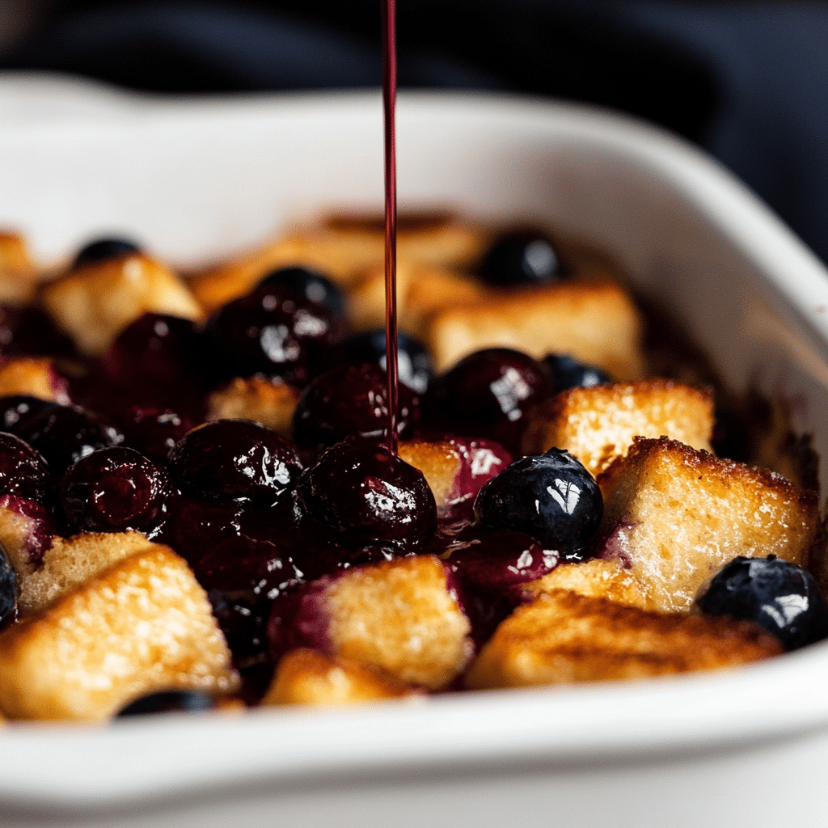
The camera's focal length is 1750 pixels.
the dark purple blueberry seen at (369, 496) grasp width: 16mm
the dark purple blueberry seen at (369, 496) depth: 202mm
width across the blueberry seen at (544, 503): 14mm
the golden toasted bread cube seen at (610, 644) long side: 31mm
